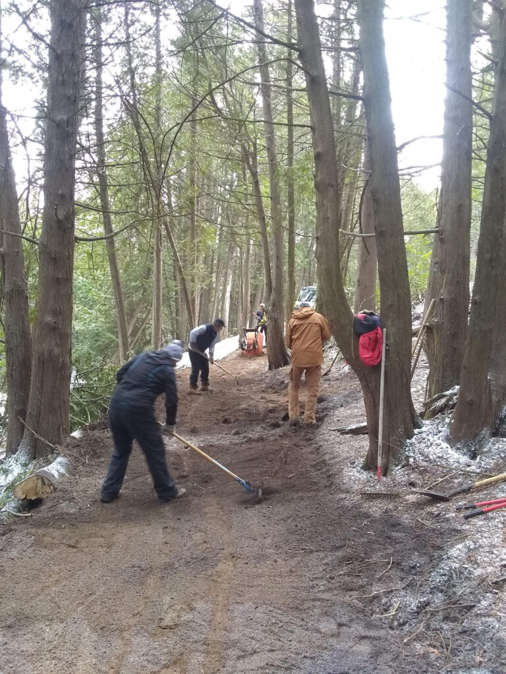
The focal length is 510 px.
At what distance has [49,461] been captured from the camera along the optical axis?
22.7 ft

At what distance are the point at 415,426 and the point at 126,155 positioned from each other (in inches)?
273

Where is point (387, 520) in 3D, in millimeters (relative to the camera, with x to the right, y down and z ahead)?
(1165, 1601, 4445)

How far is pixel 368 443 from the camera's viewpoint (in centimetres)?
623

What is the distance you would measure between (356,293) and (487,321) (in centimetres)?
701

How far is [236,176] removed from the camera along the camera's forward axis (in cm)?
1941

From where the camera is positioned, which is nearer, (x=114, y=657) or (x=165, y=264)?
(x=114, y=657)

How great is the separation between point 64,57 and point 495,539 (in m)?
7.52

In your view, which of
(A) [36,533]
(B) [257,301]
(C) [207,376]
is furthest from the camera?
(B) [257,301]

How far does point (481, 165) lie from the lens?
15.4m

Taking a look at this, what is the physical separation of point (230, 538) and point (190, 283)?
18.7 m

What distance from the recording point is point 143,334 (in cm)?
3178

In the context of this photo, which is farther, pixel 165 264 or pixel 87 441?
pixel 165 264

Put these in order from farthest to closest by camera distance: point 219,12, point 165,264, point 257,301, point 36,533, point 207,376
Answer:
point 257,301 → point 165,264 → point 207,376 → point 219,12 → point 36,533

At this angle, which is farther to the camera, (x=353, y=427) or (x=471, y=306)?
(x=353, y=427)

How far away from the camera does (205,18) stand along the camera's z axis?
263 inches

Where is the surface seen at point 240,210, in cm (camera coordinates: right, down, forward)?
(-41, -400, 1622)

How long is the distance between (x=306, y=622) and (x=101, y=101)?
10558 millimetres

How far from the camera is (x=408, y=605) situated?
3273 mm

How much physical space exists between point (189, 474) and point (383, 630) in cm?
381

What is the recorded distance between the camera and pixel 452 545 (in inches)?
146

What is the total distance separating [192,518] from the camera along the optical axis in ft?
16.8

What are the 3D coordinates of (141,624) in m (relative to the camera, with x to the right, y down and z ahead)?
(-0.73, 1.88, 3.35)
